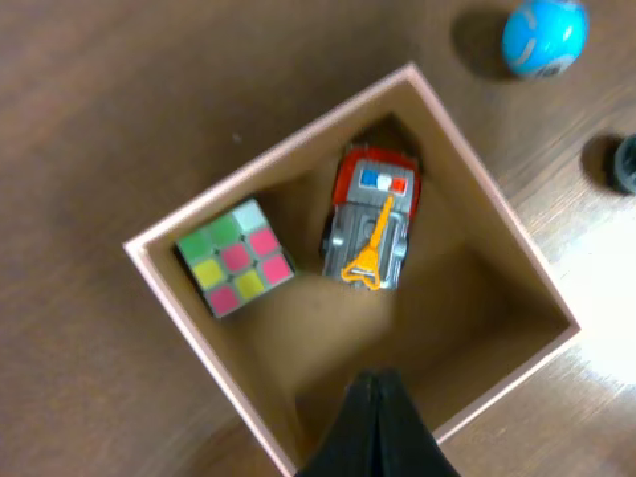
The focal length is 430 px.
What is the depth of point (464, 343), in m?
0.342
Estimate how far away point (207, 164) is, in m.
0.329
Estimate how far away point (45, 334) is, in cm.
31.1
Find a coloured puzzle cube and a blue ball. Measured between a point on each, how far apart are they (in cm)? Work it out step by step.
Coloured puzzle cube: at (231, 251), depth ≈ 26.9 cm
Blue ball: at (546, 27), depth ≈ 30.7 cm
Difference across the image ≈ 26.6 cm
Depth difference = 30.7 - 26.9 = 3.8 cm
Straight-line distance = sqrt(difference across the image^2 + depth difference^2) = sqrt(26.6^2 + 3.8^2) = 26.9 cm
